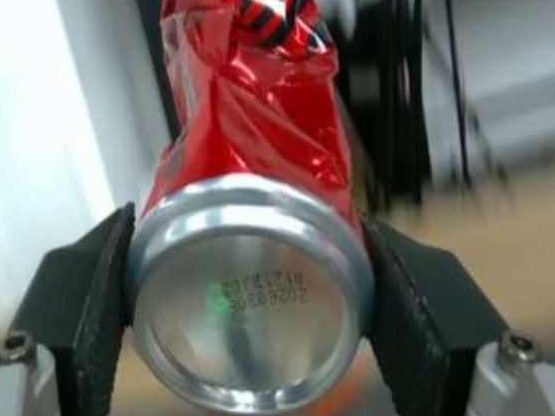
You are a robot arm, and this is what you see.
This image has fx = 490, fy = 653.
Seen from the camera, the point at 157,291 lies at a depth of 4.4 inches.
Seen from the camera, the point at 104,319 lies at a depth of 3.8 inches.
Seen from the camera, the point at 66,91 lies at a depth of 27.1 inches.
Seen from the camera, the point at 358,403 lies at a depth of 20.5 inches.
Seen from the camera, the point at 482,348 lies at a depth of 3.7 inches.
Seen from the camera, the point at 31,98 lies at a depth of 27.1 inches.
